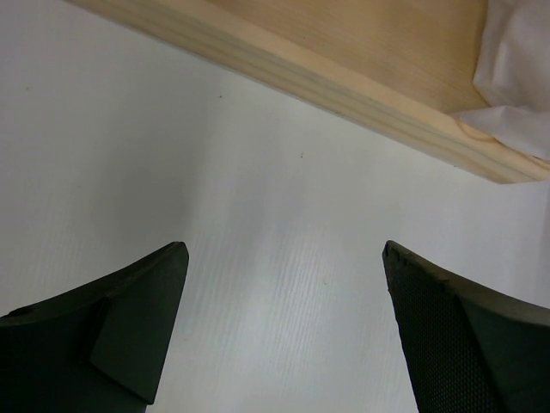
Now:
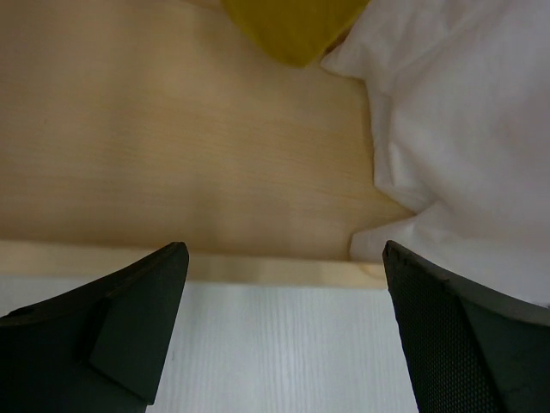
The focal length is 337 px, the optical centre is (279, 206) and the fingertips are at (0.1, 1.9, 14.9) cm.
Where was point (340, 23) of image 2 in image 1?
out of view
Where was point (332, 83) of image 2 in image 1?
out of view
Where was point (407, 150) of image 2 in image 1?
[517, 46]
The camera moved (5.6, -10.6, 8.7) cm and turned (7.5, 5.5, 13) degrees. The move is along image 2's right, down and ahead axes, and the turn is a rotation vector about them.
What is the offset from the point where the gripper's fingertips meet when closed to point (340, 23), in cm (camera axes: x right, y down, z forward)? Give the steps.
In image 1: out of view, so can't triangulate
Depth ≈ 24.1 cm
Right of the camera ≈ 4.4 cm
Down from the camera ≈ -13.3 cm
Offset = (right, down, depth) - fingertips = (4.4, -13.3, 24.1) - (0.1, 1.9, 14.9) = (4.3, -15.2, 9.2) cm
Between the fingers? no
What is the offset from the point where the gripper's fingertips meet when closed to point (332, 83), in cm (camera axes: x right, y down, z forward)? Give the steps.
In image 1: out of view, so can't triangulate
Depth ≈ 31.5 cm
Right of the camera = (x - centre x) × depth / focal length = (332 - 279) × 31.5 / 337 = 5.0 cm
Down from the camera = (y - centre y) × depth / focal length = (83 - 206) × 31.5 / 337 = -11.5 cm
Offset = (right, down, depth) - fingertips = (5.0, -11.5, 31.5) - (0.1, 1.9, 14.9) = (4.9, -13.4, 16.6) cm
Between the fingers? no
